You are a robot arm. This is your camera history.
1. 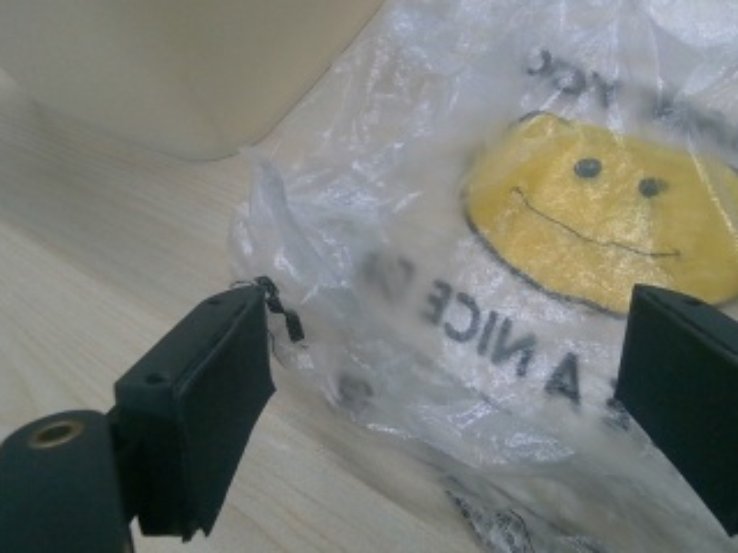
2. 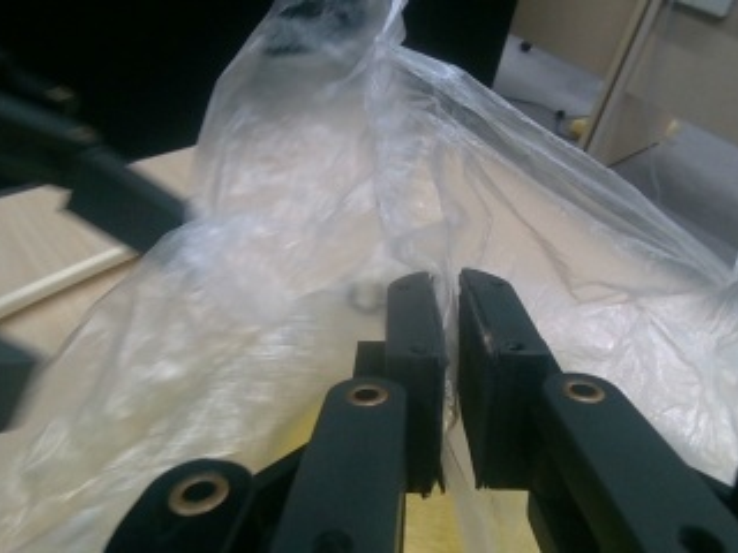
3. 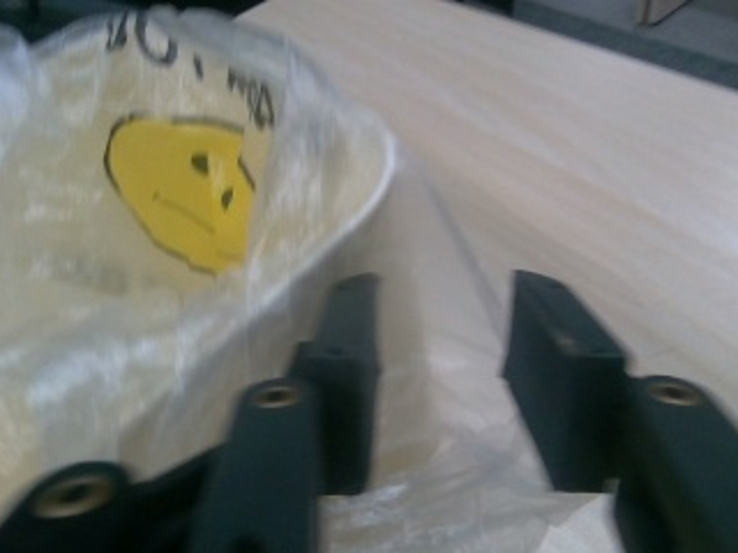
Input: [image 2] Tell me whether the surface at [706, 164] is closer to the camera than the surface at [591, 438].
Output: No
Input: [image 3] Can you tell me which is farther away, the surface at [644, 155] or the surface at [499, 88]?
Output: The surface at [499, 88]
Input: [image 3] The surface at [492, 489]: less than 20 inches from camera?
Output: Yes
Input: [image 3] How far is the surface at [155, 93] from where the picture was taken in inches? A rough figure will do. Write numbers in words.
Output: Seven inches
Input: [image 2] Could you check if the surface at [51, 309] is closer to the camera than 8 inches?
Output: No
